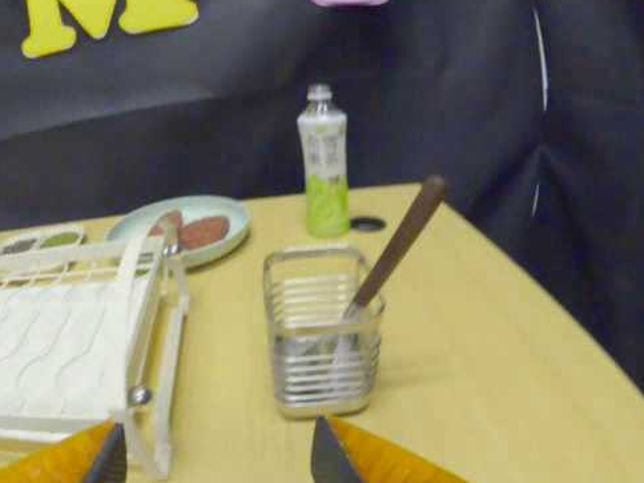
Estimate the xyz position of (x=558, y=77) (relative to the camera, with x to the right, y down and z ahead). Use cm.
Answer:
(53.9, -39.9, 75.6)

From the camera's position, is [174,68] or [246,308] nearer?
[246,308]

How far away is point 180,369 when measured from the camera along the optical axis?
315 mm

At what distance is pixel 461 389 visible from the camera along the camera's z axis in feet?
1.00

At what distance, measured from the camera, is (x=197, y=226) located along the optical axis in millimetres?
570

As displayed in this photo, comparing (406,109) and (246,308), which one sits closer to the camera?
(246,308)

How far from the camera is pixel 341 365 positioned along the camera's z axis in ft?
0.86

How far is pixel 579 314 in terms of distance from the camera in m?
0.81

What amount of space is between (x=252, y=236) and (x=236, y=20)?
0.47 metres

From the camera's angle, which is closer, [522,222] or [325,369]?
[325,369]

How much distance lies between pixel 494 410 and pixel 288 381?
0.16 meters

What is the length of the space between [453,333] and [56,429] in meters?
0.33

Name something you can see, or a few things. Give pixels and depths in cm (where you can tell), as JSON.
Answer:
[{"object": "light wooden table", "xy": [530, 409], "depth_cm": 27.9}, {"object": "small dark disc", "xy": [367, 224], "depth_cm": 59.4}, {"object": "small dish", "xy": [37, 240], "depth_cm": 58.3}, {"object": "wire basket", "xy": [320, 349]}, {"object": "bottle", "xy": [323, 162], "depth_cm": 52.4}]

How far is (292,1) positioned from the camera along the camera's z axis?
68.1 cm

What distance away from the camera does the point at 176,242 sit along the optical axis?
408mm

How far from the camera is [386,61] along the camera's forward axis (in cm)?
76.4

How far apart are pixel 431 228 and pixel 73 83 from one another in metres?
0.69

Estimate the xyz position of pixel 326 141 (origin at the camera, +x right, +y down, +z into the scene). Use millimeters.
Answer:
(9, -138, 508)
